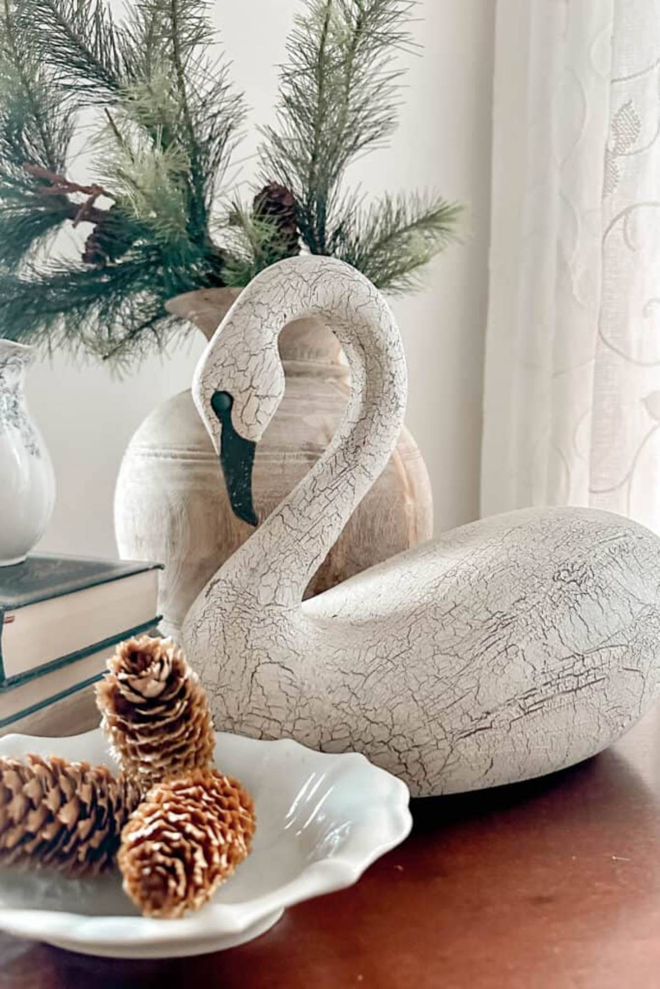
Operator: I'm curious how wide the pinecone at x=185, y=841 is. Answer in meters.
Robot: 0.049 m
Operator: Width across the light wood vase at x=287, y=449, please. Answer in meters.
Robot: 0.222 m
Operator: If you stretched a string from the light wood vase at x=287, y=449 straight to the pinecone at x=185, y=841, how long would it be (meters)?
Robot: 0.364 m
